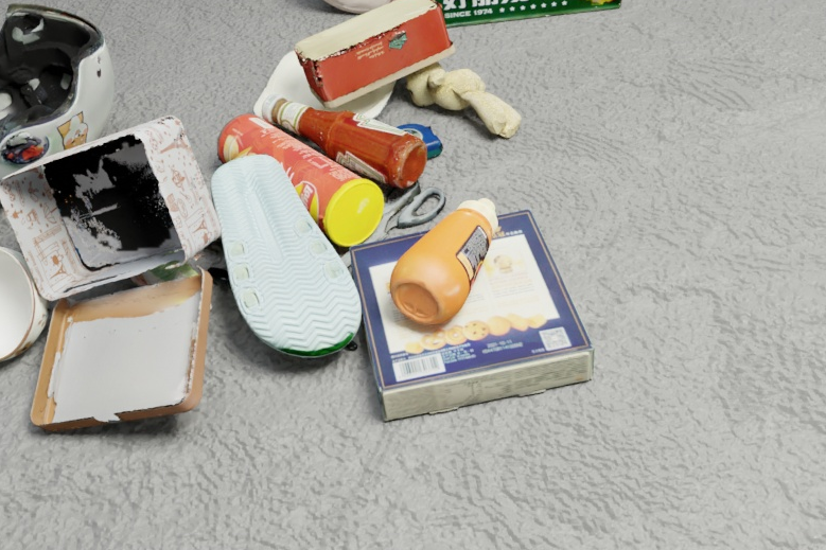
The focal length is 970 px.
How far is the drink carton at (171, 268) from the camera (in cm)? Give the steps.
Edges: (121, 286), (219, 244)
True size across the view ≈ 10.7 cm
Apparent size = sqrt((219 - 121)^2 + (286 - 244)^2) = 107 px
Distance = focal length * true size / apparent size = 970 * 10.7 / 107 = 97.0 cm
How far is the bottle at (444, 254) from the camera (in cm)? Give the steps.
Edges: (482, 198), (419, 324)
True size across the view ≈ 12.5 cm
Apparent size = sqrt((482 - 419)^2 + (324 - 198)^2) = 141 px
Distance = focal length * true size / apparent size = 970 * 12.5 / 141 = 86.0 cm
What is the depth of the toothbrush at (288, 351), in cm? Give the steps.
Edges: (215, 279), (358, 348)
True size across the view ≈ 15.4 cm
Apparent size = sqrt((358 - 215)^2 + (348 - 279)^2) = 159 px
Distance = focal length * true size / apparent size = 970 * 15.4 / 159 = 93.9 cm
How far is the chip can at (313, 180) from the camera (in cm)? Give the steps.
Edges: (223, 128), (376, 229)
True size across the view ≈ 19.5 cm
Apparent size = sqrt((376 - 223)^2 + (229 - 128)^2) = 183 px
Distance = focal length * true size / apparent size = 970 * 19.5 / 183 = 103.4 cm
